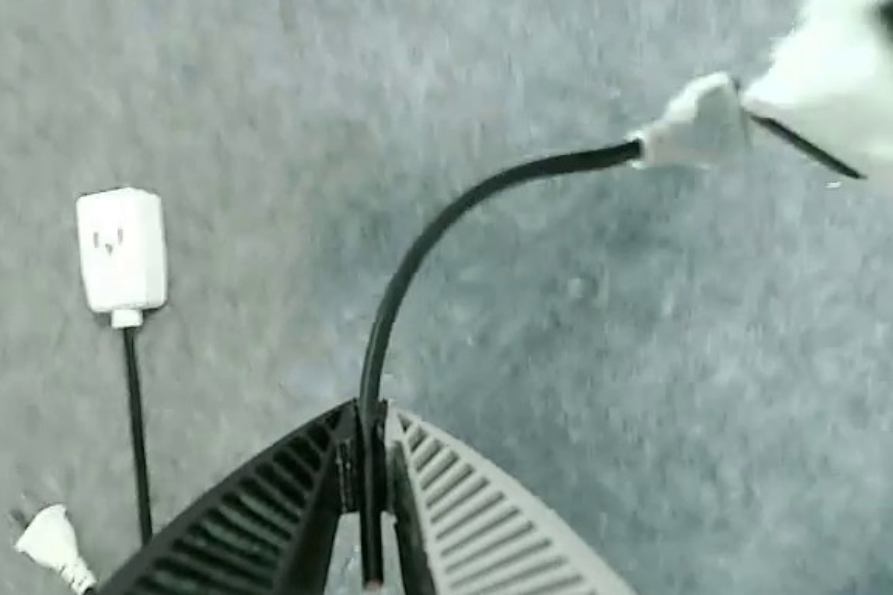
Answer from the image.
- the white plug located at [120, 222] end-to-end length (m): 0.055
